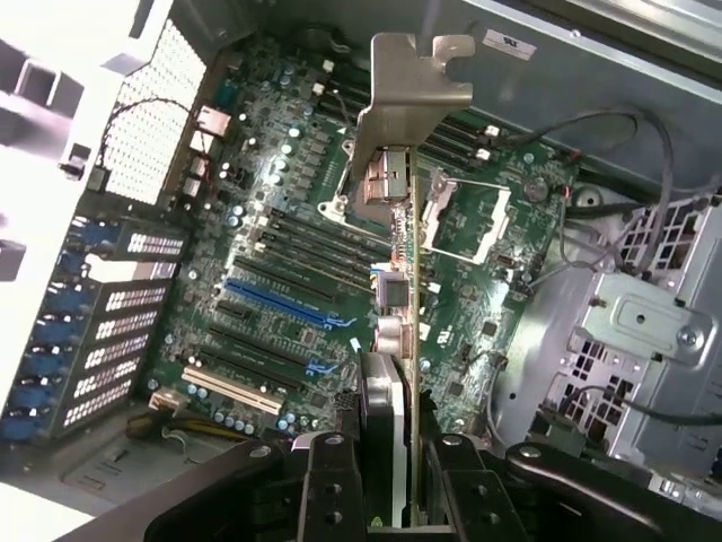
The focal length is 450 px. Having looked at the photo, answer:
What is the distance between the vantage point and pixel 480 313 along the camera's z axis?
1.238 feet

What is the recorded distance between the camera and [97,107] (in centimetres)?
22.5

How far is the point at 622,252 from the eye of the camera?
384 millimetres

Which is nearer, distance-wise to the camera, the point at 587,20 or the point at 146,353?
the point at 587,20

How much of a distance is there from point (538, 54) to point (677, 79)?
0.075 metres

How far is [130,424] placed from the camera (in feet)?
1.028

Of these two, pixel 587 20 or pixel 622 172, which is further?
pixel 622 172

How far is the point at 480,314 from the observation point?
0.377m

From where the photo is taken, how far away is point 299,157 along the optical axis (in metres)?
0.374

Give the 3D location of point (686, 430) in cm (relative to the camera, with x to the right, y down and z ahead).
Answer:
(22.7, 10.7, 30.5)

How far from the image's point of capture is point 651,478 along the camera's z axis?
30.6 cm

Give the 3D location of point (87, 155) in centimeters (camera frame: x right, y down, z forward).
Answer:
(-14.0, -6.2, 22.6)

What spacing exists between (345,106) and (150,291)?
217 millimetres

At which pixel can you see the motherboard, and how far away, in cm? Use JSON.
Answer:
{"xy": [271, 204], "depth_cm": 37.5}

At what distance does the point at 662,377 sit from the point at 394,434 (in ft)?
0.896

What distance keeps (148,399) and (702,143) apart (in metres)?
0.462

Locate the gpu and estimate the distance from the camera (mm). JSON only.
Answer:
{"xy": [405, 339], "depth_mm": 142}

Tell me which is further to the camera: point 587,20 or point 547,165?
point 547,165

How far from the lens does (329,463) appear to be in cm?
9.6

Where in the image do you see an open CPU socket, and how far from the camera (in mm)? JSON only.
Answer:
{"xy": [469, 216], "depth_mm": 377}
